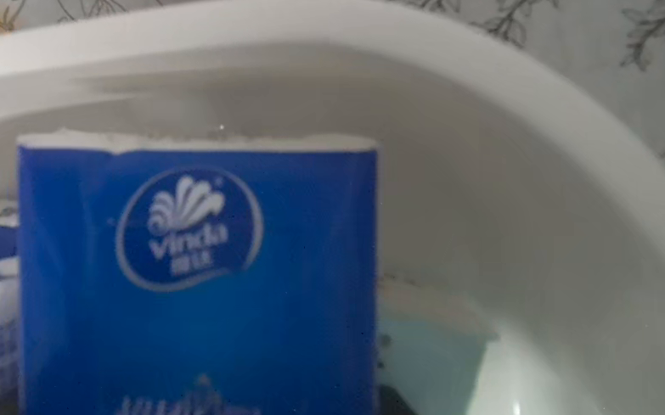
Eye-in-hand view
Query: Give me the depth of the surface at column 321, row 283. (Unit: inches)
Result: It's roughly 3.1 in from the lens.
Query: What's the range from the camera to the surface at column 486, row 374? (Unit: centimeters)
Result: 13.3 cm, roughly.
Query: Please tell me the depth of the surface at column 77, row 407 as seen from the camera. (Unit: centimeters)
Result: Estimated at 7.9 cm.
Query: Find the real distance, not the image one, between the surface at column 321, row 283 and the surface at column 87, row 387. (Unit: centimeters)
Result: Around 3.5 cm, point to point.
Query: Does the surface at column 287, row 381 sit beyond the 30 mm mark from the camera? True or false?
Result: True
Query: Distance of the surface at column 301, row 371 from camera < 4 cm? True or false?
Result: False
